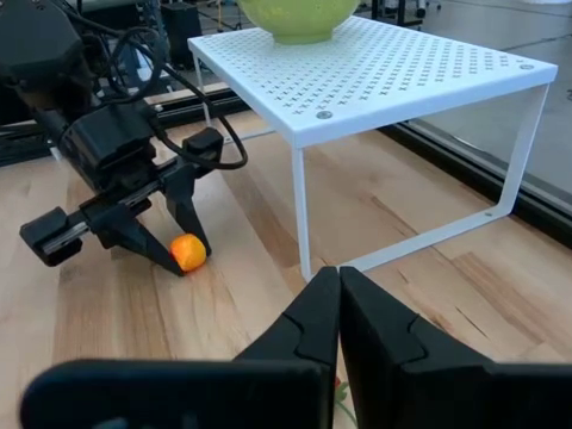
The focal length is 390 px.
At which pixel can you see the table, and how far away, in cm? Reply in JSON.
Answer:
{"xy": [242, 265], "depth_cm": 34.0}

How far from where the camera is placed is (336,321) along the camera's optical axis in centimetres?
7.1

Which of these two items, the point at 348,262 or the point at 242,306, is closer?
the point at 242,306

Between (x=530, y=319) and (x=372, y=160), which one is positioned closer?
(x=530, y=319)

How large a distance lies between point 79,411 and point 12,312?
0.35 meters

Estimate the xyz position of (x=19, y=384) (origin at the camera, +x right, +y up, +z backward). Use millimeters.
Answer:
(-178, -114, -265)

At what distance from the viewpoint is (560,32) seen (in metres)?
4.00

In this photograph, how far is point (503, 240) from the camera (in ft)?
1.09

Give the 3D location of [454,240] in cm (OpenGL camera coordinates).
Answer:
(15.2, -2.3, -34.0)

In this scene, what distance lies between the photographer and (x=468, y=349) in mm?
61

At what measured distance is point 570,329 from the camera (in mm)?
255

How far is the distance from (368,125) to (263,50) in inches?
7.72

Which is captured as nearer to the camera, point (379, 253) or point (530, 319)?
point (530, 319)

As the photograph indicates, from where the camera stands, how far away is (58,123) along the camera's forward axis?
0.32 metres

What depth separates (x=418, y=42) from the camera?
0.37 meters

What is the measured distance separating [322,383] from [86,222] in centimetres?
32.6

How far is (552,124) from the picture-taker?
2509 mm

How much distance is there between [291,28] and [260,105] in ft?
0.52
